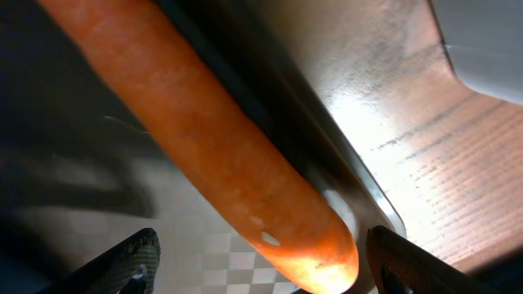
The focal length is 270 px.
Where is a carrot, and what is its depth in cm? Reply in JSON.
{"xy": [142, 57], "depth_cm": 6.3}
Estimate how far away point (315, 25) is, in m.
0.077
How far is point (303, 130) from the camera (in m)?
0.085
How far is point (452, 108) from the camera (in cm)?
9.7
